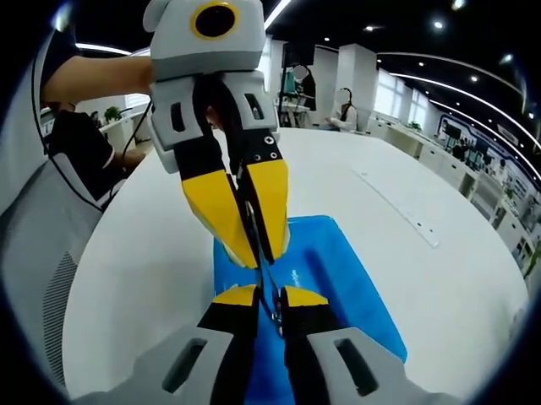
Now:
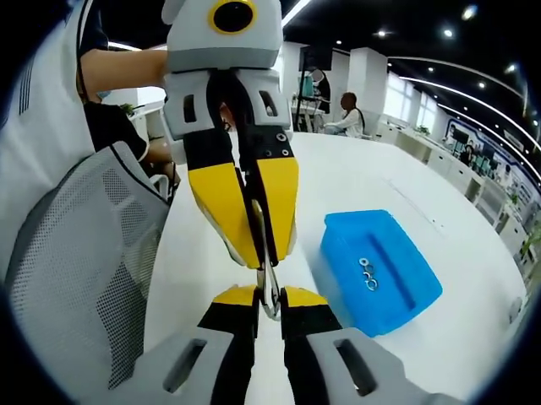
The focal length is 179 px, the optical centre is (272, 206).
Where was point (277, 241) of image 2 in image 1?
moved
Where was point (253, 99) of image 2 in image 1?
moved
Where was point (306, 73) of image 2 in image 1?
[287, 69]
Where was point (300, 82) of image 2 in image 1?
[282, 78]
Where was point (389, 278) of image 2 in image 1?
hidden
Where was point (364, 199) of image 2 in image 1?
[319, 199]
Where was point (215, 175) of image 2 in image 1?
moved
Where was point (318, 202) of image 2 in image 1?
hidden
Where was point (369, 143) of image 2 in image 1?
[349, 136]
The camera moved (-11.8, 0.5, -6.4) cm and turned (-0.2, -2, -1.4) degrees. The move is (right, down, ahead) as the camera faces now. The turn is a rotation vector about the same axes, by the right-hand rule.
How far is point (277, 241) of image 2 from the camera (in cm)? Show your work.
Same point in image 1: it moved, so can't triangulate
Depth ≈ 7.9 cm
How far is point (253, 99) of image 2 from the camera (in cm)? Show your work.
Same point in image 1: it moved, so can't triangulate
Depth ≈ 9.4 cm
